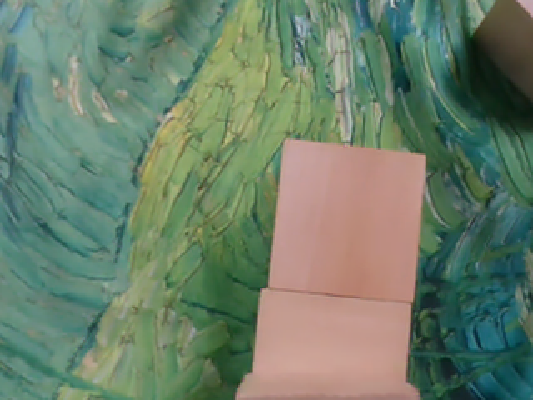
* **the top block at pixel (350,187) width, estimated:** 5.7 cm.
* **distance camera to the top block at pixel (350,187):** 30.0 cm.
